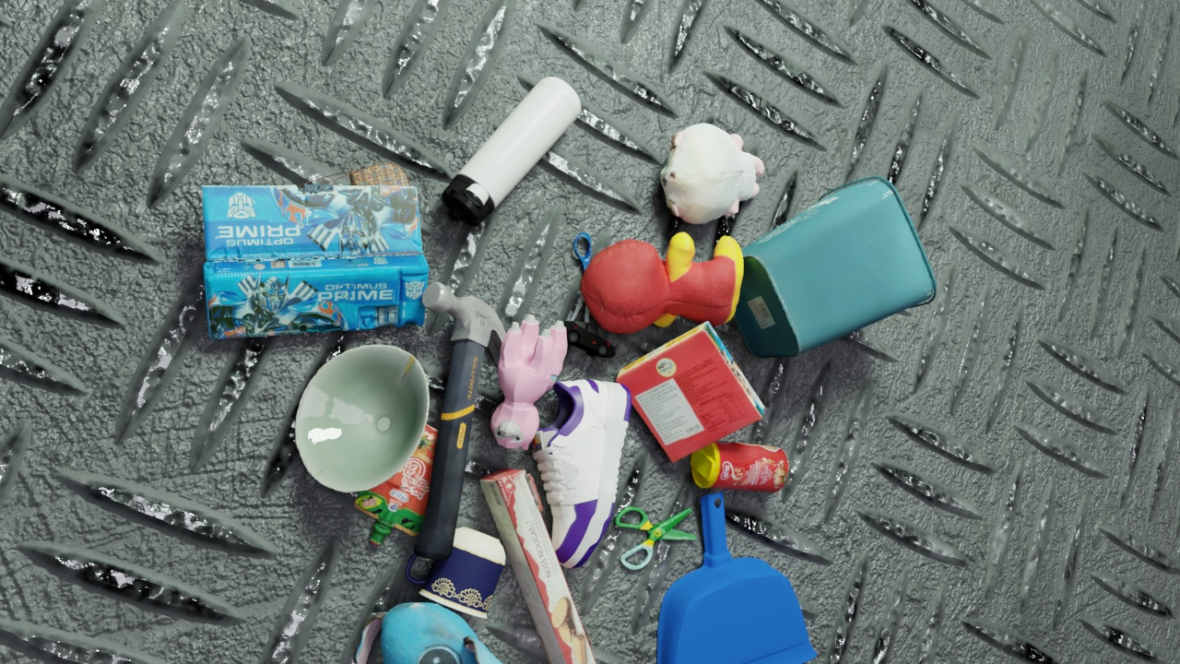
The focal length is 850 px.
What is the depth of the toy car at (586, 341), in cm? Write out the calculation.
Opposite edges: (563, 322), (615, 351)
Actual size parallel to the image plane ~ 7.9 cm
Apparent size = sqrt((615 - 563)**2 + (351 - 322)**2) = 60 px
Depth = focal length * actual size / apparent size = 850 * 7.9 / 60 = 111.9 cm
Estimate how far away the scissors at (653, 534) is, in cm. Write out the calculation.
Opposite edges: (615, 514), (690, 513)
Actual size parallel to the image plane ~ 10.2 cm
Apparent size = sqrt((690 - 615)**2 + (514 - 513)**2) = 75 px
Depth = focal length * actual size / apparent size = 850 * 10.2 / 75 = 115.6 cm
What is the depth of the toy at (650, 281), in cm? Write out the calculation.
Opposite edges: (579, 289), (743, 273)
Actual size parallel to the image plane ~ 21.7 cm
Apparent size = sqrt((743 - 579)**2 + (289 - 273)**2) = 165 px
Depth = focal length * actual size / apparent size = 850 * 21.7 / 165 = 111.8 cm
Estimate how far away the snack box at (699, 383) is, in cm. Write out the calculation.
Opposite edges: (659, 346), (720, 439)
Actual size parallel to the image plane ~ 14.7 cm
Apparent size = sqrt((720 - 659)**2 + (439 - 346)**2) = 111 px
Depth = focal length * actual size / apparent size = 850 * 14.7 / 111 = 112.6 cm
